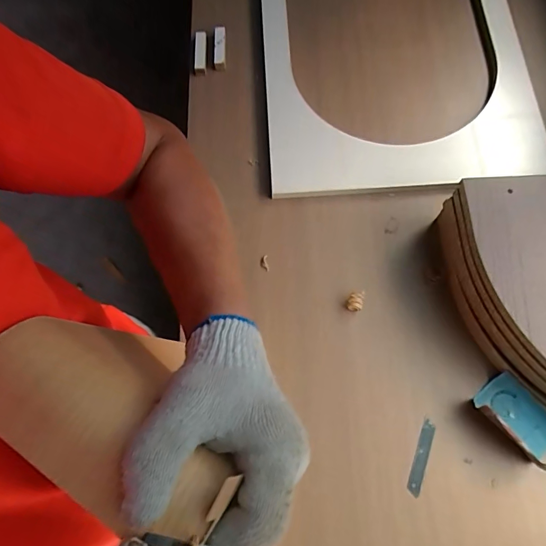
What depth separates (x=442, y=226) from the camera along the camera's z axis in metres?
0.67

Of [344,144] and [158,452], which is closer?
[158,452]

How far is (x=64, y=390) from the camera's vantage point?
233 mm

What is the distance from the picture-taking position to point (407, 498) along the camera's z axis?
567 mm

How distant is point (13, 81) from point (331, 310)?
1.689ft

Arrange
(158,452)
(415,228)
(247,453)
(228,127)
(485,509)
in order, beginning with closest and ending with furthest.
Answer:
(158,452), (247,453), (485,509), (415,228), (228,127)

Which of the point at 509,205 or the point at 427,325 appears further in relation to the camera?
the point at 427,325

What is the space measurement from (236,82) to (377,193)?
1.205 feet

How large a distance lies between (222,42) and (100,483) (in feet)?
2.60

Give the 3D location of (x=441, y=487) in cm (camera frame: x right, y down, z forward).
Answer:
(23.2, 29.5, 57.2)

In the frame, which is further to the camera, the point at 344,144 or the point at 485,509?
the point at 344,144

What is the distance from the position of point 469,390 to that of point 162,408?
1.728ft

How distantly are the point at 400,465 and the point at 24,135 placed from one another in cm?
58.5

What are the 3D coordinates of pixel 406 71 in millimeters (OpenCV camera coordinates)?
(325, -491, 1010)

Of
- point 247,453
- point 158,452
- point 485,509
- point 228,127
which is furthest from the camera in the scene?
point 228,127

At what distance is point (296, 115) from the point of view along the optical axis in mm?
777

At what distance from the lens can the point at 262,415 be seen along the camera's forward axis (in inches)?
9.13

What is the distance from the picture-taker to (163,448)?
0.20 metres

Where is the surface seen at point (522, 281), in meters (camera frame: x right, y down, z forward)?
(0.327, 0.011, 0.542)

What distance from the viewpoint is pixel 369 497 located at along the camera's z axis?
57.3 centimetres

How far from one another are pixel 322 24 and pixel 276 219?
0.64 m

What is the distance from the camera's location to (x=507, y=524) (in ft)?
1.81

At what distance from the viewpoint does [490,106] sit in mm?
694
